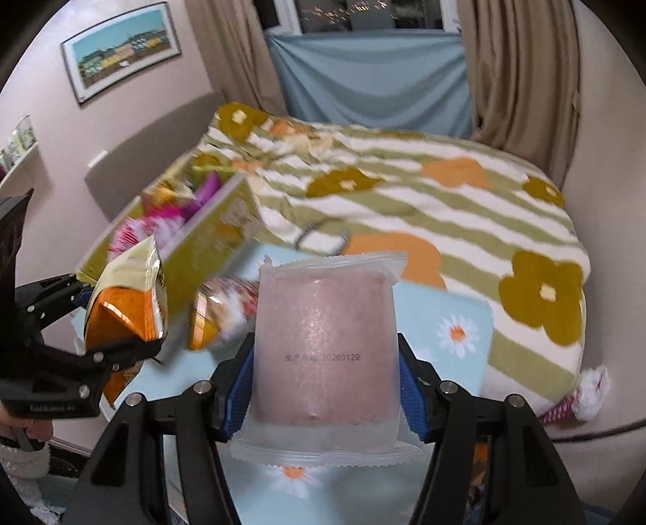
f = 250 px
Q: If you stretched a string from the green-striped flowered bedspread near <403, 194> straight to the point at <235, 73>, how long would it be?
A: The distance is about 140.2cm.
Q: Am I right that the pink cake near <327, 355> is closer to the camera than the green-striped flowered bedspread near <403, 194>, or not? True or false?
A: True
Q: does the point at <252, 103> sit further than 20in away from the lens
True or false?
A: True
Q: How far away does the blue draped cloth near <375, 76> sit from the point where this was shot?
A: I'd estimate 106.8cm.
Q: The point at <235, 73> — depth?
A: It's about 112.8cm away.
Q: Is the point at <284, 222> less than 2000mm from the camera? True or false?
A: True
